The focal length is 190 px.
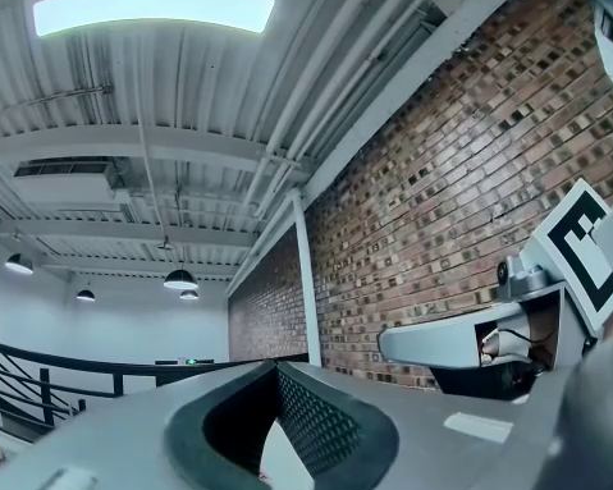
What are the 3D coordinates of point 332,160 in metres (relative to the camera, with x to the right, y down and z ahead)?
(0.234, -0.743, 1.676)

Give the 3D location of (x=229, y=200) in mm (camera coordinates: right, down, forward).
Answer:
(-914, -561, 2220)

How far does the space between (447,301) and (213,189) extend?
250.9cm

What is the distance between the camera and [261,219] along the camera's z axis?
2428mm

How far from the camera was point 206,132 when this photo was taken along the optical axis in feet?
5.14

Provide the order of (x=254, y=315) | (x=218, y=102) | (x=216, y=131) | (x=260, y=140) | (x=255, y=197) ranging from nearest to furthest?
(x=218, y=102)
(x=216, y=131)
(x=260, y=140)
(x=255, y=197)
(x=254, y=315)

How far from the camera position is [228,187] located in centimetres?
232.7

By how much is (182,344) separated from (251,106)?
5.56 metres

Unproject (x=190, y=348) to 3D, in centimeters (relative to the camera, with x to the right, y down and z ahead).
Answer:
(-314.7, 282.2, 423.5)

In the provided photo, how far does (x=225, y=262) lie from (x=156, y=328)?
2.72 meters

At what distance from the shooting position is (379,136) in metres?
1.22

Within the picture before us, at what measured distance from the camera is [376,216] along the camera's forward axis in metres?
1.21

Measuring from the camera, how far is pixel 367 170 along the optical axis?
1309 mm

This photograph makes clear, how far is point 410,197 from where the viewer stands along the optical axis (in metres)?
1.02

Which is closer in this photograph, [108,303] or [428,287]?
[428,287]

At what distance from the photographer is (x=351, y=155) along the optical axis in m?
1.46

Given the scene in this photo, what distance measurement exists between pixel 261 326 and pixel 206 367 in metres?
1.80

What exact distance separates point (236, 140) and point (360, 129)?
1.12m

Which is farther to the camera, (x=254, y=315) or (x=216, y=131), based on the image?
(x=254, y=315)

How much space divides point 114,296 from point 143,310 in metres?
0.97

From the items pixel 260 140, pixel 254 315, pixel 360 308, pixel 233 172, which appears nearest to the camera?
pixel 360 308

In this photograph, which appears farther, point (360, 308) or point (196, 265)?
point (196, 265)

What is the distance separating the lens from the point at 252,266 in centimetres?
354.9
